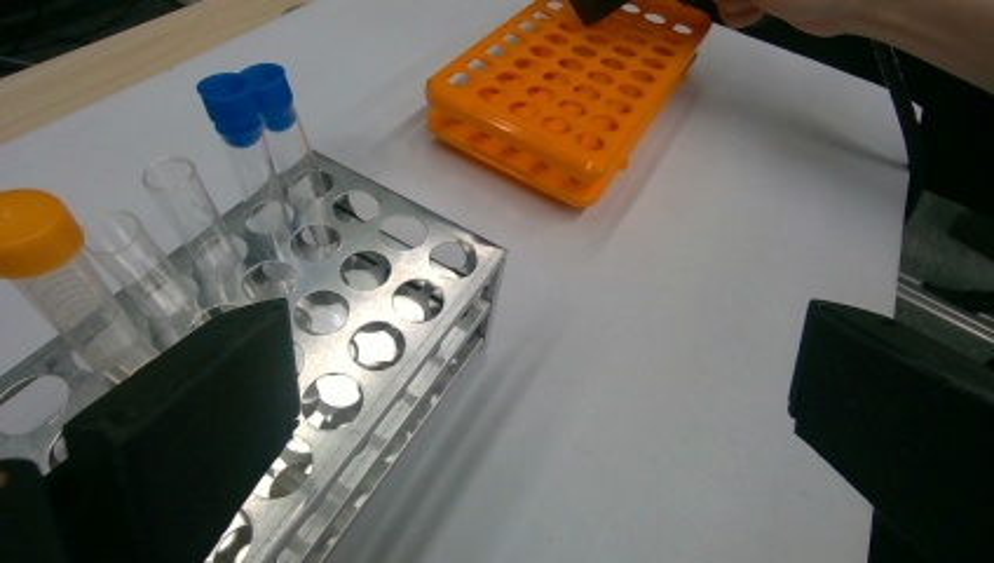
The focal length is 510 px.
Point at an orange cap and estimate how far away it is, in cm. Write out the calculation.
Pixel: (38, 228)
Edges: (42, 193), (42, 273)
Apparent size = 273 − 193 = 80 px
True size ≈ 2.0 cm
Distance from the camera = focal length × true size / apparent size = 510 × 2.0 / 80 = 12.8 cm
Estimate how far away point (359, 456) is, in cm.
17.0
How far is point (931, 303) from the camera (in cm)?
119.9
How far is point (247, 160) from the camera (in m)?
0.17
